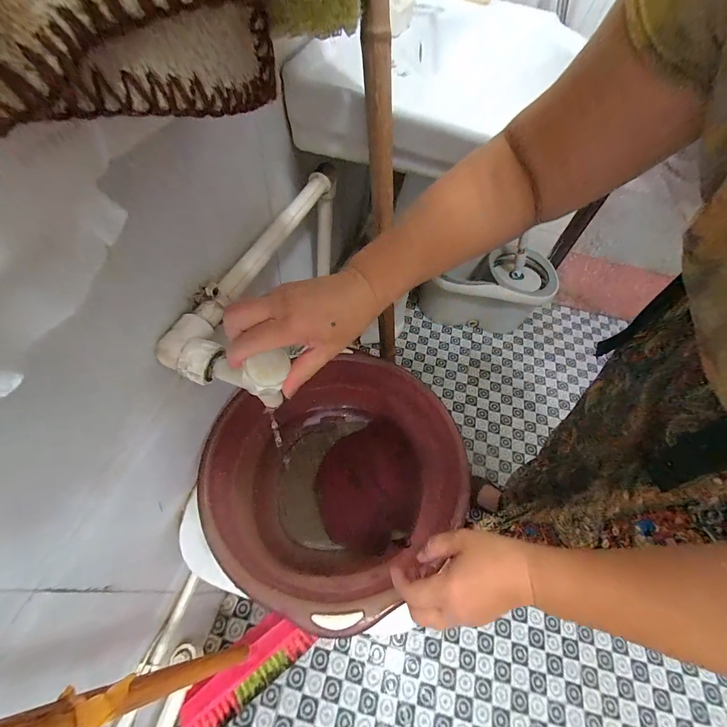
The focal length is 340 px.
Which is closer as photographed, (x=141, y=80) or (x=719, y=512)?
(x=141, y=80)

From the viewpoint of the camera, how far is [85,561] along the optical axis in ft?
0.995

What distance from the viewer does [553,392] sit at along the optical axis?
1.140 m

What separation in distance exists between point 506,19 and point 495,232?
0.775 metres

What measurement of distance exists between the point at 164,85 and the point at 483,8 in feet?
3.143

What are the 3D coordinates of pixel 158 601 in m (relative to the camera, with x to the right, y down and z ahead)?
(-0.276, 0.321, 0.456)

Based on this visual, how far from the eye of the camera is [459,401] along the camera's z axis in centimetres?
108.2

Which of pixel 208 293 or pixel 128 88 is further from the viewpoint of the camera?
pixel 208 293

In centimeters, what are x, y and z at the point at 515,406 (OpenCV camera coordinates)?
(49.4, 13.9, 109.6)

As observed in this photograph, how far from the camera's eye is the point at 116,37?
8.7 centimetres

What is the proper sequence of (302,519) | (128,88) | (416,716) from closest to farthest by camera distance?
(128,88) → (302,519) → (416,716)

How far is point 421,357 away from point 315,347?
0.919 m

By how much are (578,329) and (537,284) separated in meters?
0.352

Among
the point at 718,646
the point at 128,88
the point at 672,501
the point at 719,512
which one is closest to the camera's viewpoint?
the point at 128,88

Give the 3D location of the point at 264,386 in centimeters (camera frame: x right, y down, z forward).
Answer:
(-8.1, 1.8, 27.6)

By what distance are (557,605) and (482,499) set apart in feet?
2.220

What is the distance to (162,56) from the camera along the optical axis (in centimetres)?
9.5

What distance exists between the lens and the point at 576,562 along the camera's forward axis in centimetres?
26.0

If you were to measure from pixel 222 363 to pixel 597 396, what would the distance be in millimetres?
555

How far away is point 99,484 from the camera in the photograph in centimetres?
30.1

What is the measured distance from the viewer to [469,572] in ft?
0.934

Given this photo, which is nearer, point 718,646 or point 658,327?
point 718,646

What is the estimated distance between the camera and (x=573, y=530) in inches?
20.05
